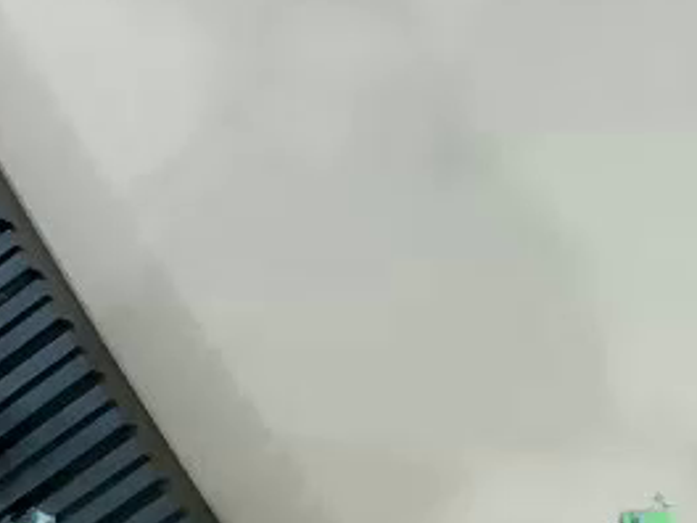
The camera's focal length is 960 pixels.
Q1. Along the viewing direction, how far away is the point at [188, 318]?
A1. Roughly 25.2 centimeters.

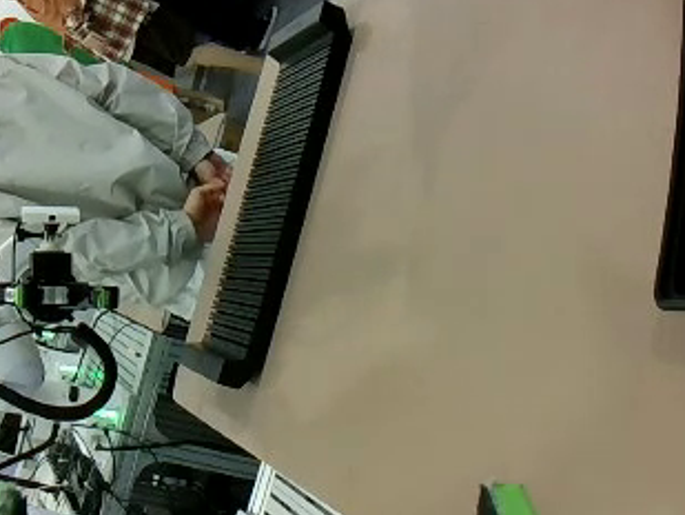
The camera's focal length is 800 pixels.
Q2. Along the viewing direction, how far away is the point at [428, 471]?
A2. Roughly 58.2 centimeters.

